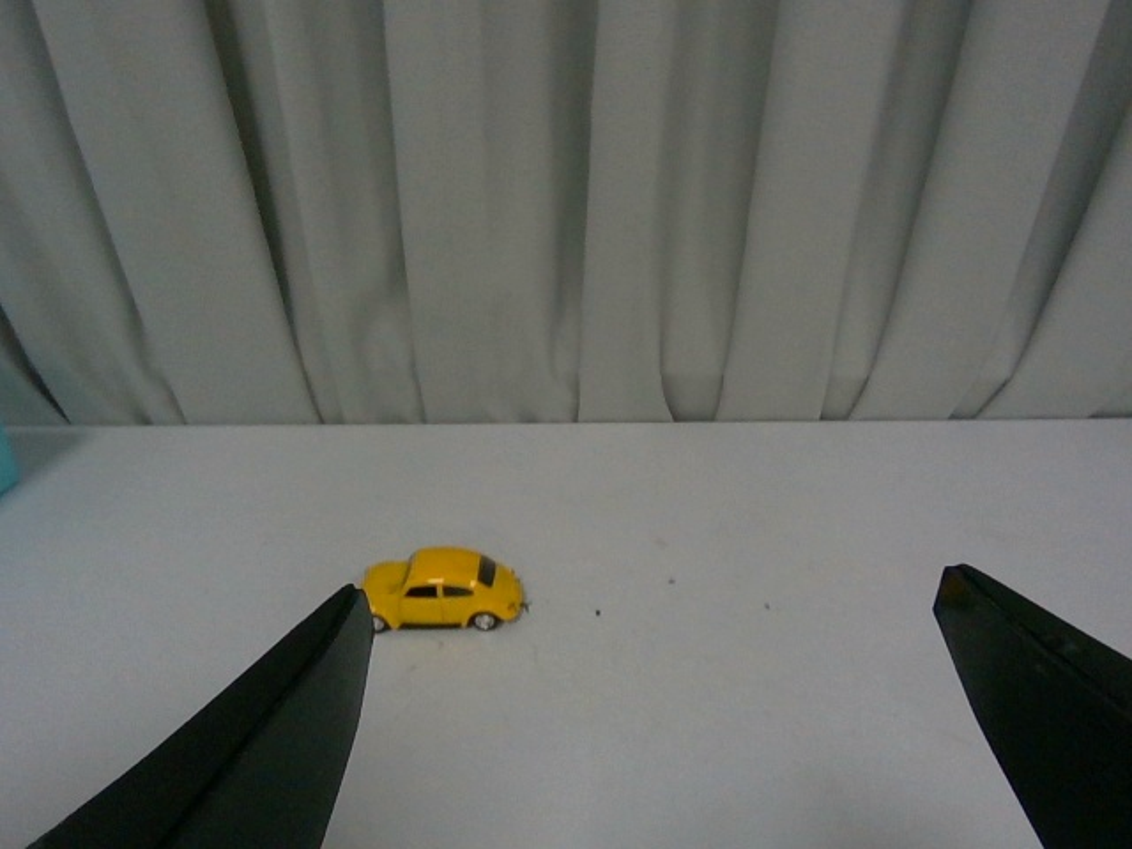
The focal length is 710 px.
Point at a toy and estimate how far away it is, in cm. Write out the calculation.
Pixel: (457, 588)
Endpoints: (443, 547), (444, 625)
Span in the image = sqrt((444 - 443)**2 + (625 - 547)**2) = 78 px
Actual span ~ 4.7 cm
Depth = focal length * actual span / span in the image = 710 * 4.7 / 78 = 42.8 cm
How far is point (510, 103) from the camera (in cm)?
52.1
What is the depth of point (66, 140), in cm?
54.0
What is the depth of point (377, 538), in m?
0.53
